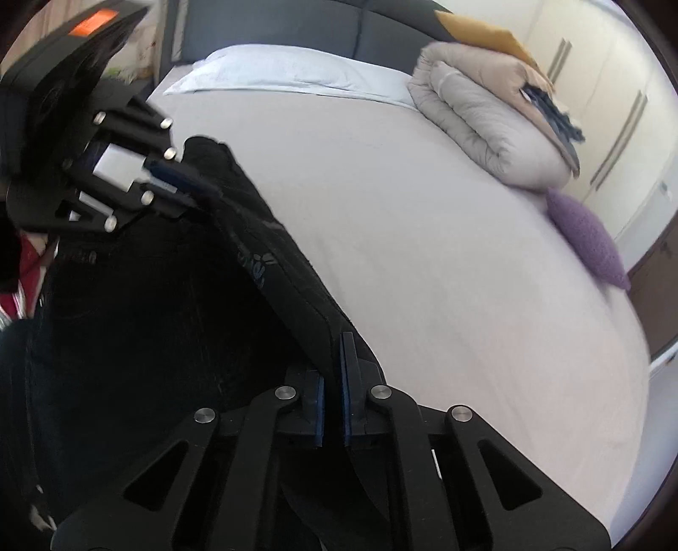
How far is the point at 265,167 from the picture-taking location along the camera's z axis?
39.1 cm

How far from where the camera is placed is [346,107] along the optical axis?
69.2cm

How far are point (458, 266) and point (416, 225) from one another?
0.092 m

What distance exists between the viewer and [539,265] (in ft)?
1.456

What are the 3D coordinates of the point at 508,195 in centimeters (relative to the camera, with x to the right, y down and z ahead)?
(50.7, -22.8, 62.0)

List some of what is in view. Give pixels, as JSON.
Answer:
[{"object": "pants", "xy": [148, 321]}, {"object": "white pillow", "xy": [288, 71]}]

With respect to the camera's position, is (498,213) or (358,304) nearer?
(358,304)

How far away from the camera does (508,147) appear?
59.5 centimetres

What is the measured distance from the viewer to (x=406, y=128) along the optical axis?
702 millimetres

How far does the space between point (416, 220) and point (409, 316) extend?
18.3 centimetres

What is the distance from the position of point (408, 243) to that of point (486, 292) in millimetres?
143

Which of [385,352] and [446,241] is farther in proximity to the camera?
[446,241]

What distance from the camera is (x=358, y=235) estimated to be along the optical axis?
345 mm

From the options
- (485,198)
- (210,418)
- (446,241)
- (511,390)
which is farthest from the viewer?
(485,198)

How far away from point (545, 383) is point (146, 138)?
52.0 cm

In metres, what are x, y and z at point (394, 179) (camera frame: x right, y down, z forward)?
(0.114, -0.179, 0.468)

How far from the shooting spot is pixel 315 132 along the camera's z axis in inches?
20.23

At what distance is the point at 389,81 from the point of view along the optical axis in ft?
3.123
